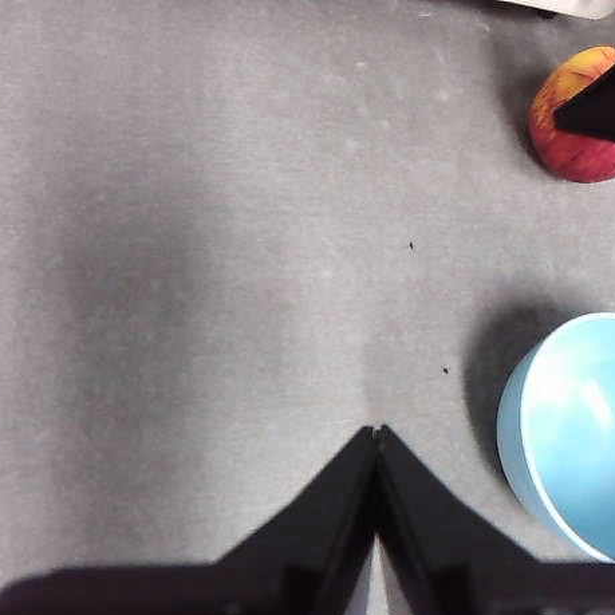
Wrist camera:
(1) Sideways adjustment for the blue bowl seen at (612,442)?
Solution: From here, 0.133 meters right.
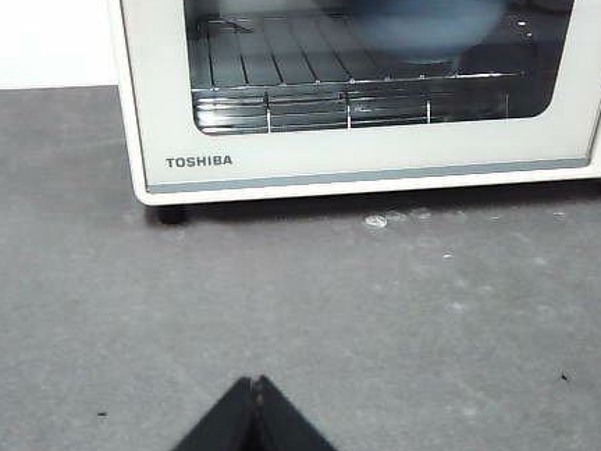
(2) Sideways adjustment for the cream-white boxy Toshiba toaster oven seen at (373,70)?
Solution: From here, 0.071 meters right.
